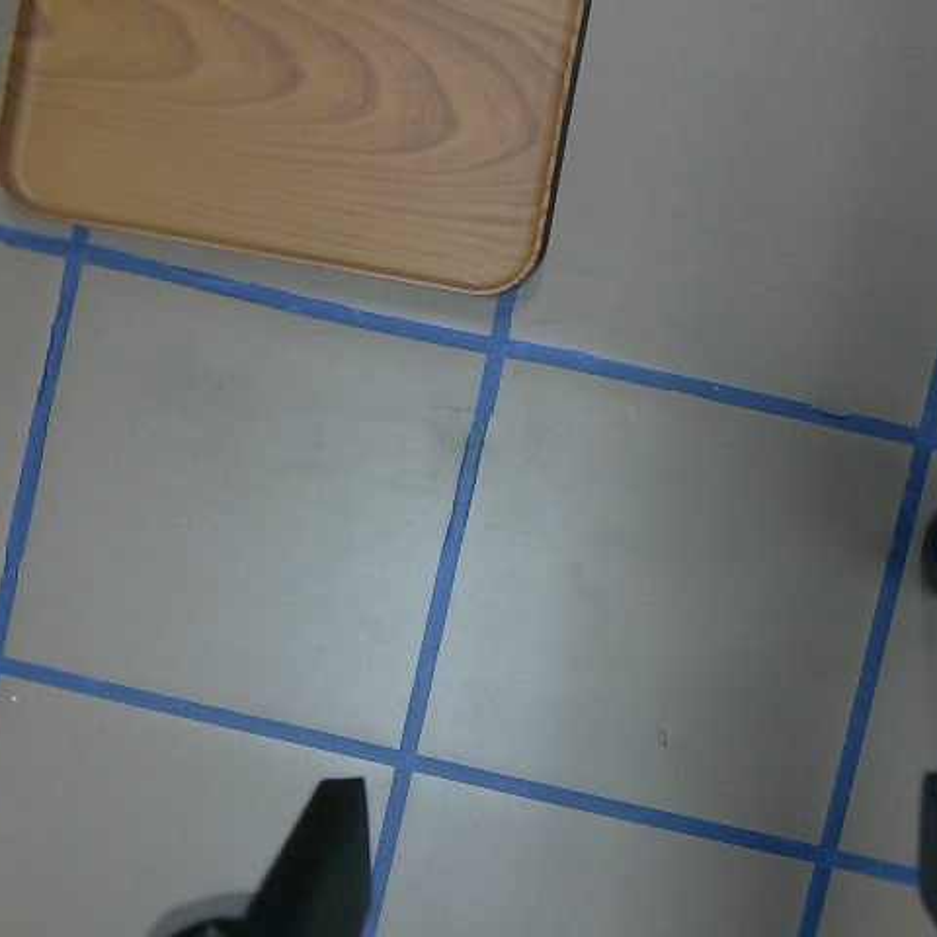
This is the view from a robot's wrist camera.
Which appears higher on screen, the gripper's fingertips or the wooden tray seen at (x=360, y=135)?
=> the wooden tray seen at (x=360, y=135)
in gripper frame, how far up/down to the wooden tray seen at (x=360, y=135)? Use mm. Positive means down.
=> -206
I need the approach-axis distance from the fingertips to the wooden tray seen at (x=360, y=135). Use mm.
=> 362
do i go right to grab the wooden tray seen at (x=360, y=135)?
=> no
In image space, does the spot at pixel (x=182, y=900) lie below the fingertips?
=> yes
